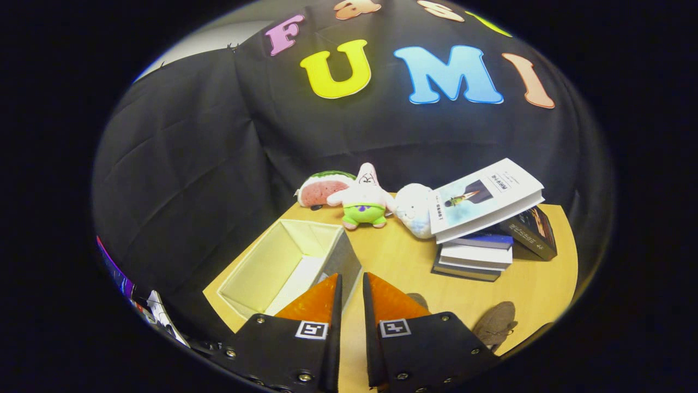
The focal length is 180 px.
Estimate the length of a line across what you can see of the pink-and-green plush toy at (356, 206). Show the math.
Physical span ≈ 16.2 cm
Opposite edges: (342, 218), (382, 188)
Span in the image = √((382 - 342)² + (218 - 188)²) = 50 px
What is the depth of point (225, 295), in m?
0.248
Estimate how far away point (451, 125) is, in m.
0.525
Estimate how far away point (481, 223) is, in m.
0.265
